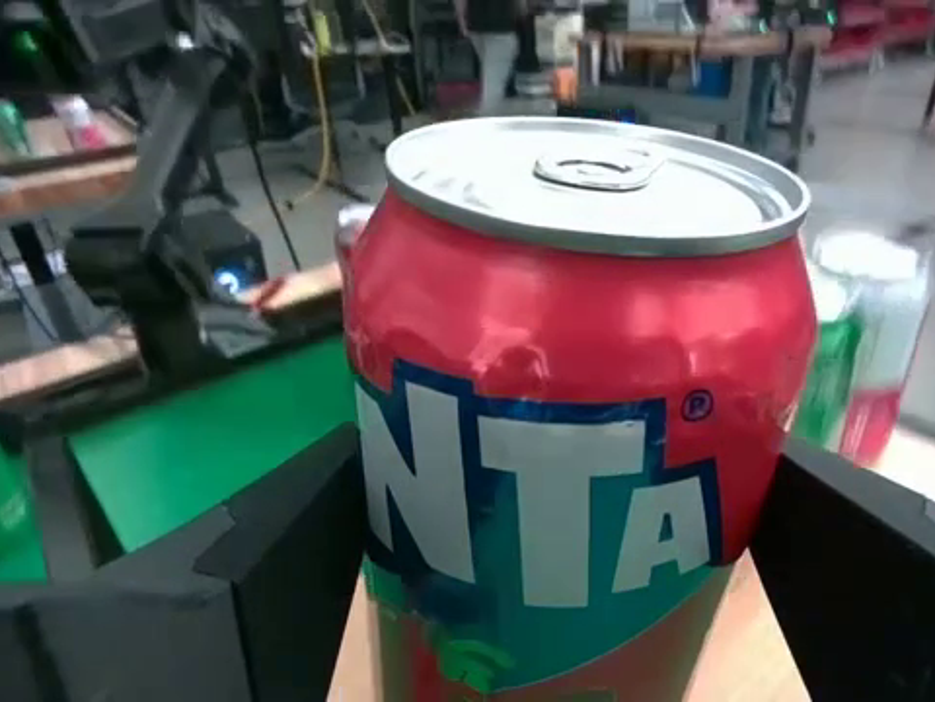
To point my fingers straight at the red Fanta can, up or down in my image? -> Up.
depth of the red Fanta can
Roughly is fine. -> 66 millimetres.
